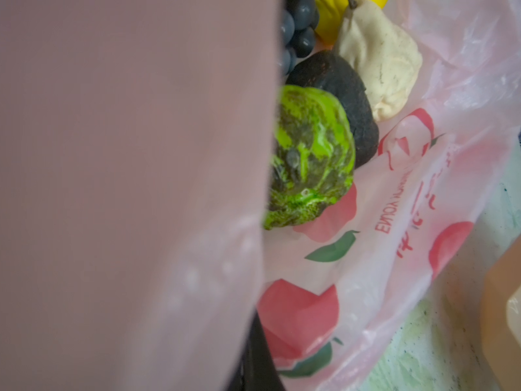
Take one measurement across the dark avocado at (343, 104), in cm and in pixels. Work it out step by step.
Actual span: about 6.8 cm
Edge pixels: (305, 59), (378, 146)
Apparent span = sqrt((378 - 305)^2 + (146 - 59)^2) = 114 px
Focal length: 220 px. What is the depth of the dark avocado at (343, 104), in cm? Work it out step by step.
Distance = focal length * actual span / apparent span = 220 * 6.8 / 114 = 13.1 cm
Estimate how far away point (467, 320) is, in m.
0.224
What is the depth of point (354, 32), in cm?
14.1
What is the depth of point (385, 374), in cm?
16.2
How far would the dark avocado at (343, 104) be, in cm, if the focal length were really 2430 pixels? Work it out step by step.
Distance = focal length * actual span / apparent span = 2430 * 6.8 / 114 = 144.9 cm
